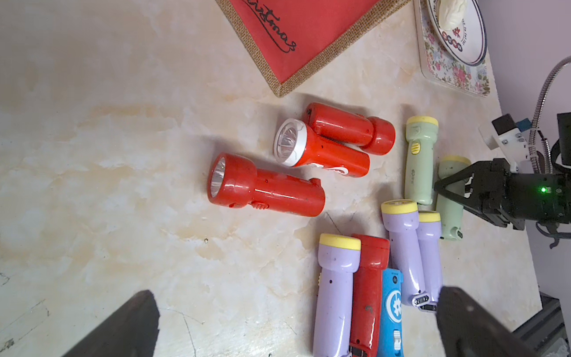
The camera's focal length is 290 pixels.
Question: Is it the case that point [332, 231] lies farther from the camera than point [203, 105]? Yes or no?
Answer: Yes.

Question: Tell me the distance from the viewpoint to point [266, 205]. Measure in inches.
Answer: 11.3 inches.

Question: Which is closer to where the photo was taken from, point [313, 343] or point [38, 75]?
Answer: Point [38, 75].

